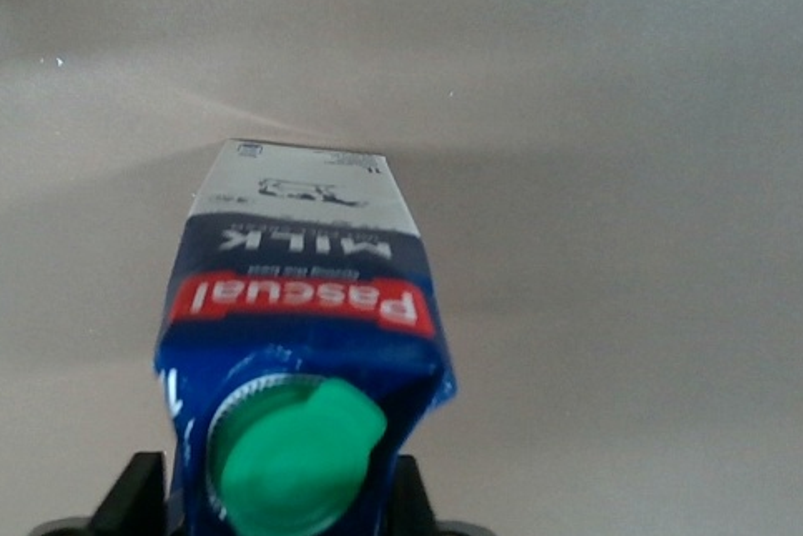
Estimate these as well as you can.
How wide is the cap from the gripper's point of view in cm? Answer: 3.5 cm
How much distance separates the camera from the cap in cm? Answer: 12.1 cm
